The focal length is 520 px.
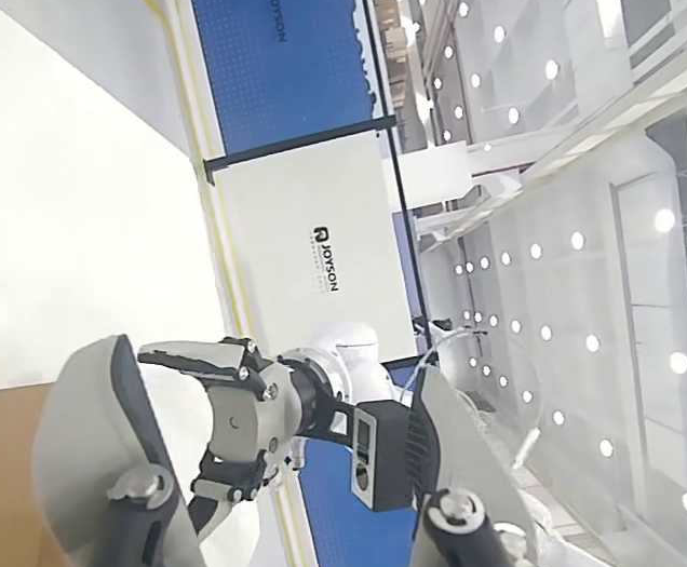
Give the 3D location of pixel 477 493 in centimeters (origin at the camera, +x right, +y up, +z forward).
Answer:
(2.7, -4.1, 9.7)

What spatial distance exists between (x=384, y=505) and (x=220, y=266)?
2.978m

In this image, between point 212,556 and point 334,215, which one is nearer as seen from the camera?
point 212,556

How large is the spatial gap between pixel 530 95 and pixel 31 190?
6.624 m

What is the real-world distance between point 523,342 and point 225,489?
7.360 m

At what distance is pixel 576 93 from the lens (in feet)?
17.907

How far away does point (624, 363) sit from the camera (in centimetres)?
575.3

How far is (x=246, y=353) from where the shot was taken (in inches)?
12.64

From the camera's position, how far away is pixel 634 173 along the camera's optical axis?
211.02 inches

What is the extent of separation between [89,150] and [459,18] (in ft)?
24.590

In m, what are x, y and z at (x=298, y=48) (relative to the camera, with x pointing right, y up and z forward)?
(-0.252, 1.292, 3.112)

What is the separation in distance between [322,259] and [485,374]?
4825 millimetres

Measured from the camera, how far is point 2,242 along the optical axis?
319mm

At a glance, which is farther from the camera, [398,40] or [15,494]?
[398,40]

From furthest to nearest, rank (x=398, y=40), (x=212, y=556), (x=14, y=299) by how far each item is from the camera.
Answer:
(x=398, y=40), (x=212, y=556), (x=14, y=299)

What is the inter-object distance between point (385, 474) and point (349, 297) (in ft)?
9.154

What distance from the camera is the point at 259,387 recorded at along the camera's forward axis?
0.326 metres

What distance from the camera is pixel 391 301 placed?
10.106 ft

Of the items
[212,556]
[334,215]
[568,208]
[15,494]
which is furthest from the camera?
[568,208]

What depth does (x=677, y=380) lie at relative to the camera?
16.902 feet

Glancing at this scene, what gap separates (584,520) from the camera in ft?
20.419

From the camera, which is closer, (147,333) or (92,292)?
(92,292)

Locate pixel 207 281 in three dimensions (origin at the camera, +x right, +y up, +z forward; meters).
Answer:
(-0.194, 0.003, 0.747)
